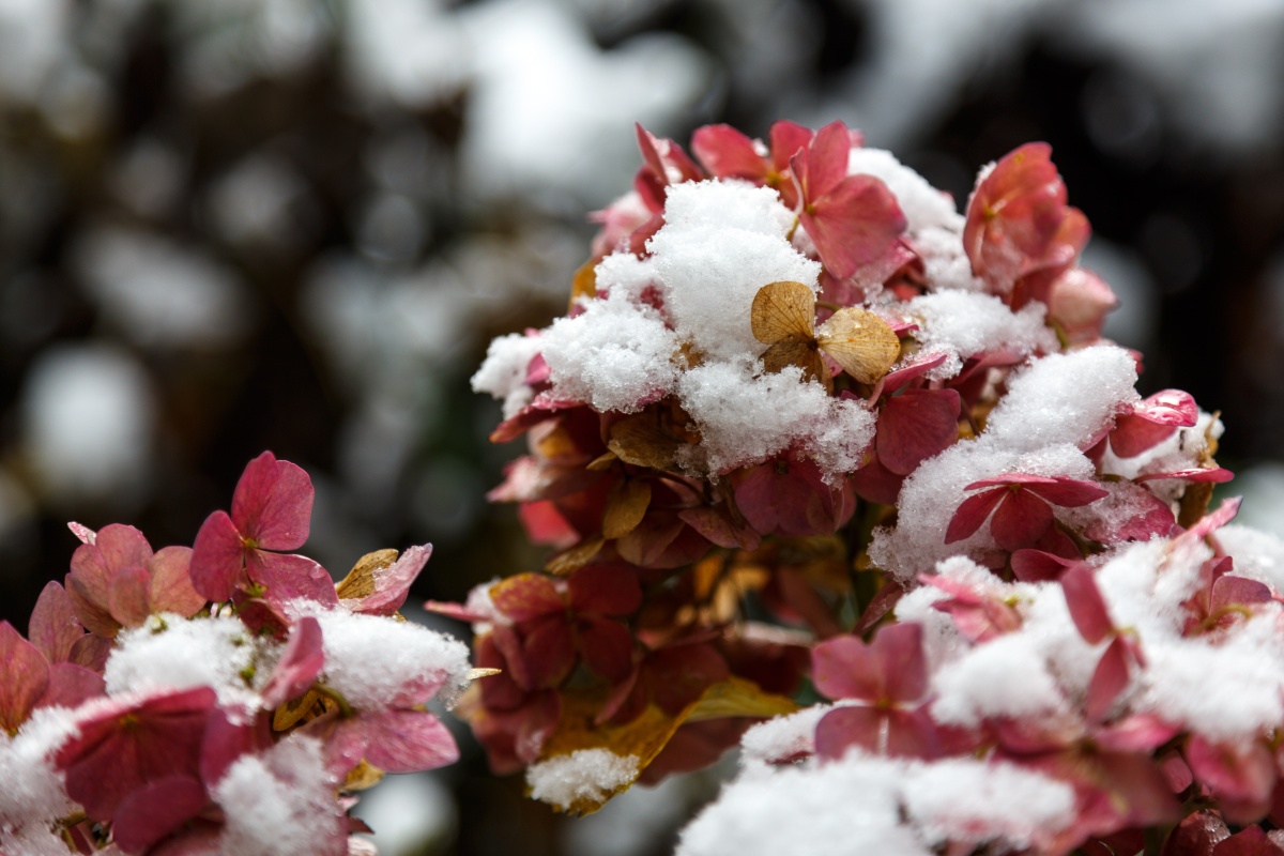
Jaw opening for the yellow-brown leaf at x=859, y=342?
0.5 inches
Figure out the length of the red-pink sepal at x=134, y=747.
1.1 inches
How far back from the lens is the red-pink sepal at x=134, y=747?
9.9 inches
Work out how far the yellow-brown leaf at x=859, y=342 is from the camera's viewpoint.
11.3 inches
